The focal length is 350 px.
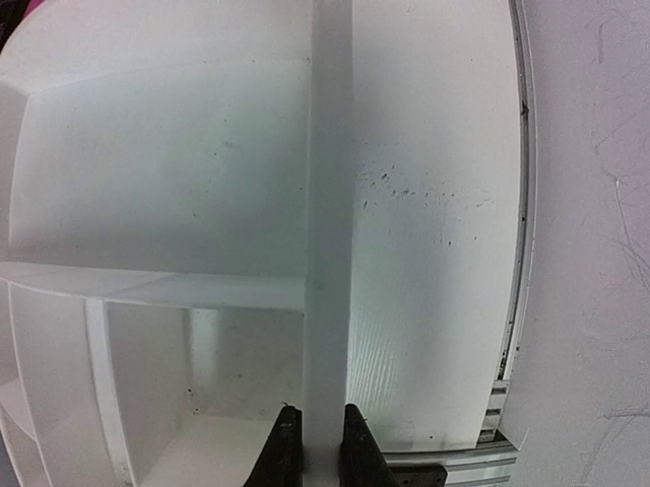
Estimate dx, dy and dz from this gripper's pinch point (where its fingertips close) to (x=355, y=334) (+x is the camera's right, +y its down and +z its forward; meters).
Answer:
(0.037, 0.038, 0.242)

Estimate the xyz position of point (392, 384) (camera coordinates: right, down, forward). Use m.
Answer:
(0.077, 0.145, 0.338)

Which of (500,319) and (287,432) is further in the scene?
(500,319)

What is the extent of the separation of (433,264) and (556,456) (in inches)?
9.71

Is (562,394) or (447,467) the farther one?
(447,467)

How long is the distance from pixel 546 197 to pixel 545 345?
16.3 centimetres

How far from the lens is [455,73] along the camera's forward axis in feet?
1.084

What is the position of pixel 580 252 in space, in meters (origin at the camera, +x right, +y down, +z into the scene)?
(0.255, 0.007, 0.273)

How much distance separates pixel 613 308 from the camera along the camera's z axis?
22.2 centimetres

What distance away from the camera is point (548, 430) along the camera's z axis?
273mm

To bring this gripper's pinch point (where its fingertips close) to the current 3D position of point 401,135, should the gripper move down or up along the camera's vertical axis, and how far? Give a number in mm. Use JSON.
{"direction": "up", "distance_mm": 161}

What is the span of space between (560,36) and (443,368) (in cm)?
40.0

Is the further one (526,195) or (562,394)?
(526,195)

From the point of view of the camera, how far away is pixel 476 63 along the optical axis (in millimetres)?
330

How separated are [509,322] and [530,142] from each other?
8.20 inches

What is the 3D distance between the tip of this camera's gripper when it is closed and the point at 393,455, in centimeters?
32.1

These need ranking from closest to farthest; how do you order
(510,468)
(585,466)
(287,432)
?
(287,432) → (585,466) → (510,468)

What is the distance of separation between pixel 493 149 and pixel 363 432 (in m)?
0.345

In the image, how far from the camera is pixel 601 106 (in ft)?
0.775

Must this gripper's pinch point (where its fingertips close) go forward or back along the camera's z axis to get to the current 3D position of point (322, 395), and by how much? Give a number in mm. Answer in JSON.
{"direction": "back", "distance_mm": 21}

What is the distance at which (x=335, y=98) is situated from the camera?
2.69 inches

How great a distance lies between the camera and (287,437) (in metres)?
0.074

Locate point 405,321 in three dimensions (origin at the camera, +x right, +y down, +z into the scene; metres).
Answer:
(0.088, 0.077, 0.337)

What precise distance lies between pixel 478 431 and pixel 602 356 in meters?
0.178

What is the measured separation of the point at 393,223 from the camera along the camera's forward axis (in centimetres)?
33.4

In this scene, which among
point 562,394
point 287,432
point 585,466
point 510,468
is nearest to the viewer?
point 287,432

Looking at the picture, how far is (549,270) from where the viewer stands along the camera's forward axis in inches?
12.52
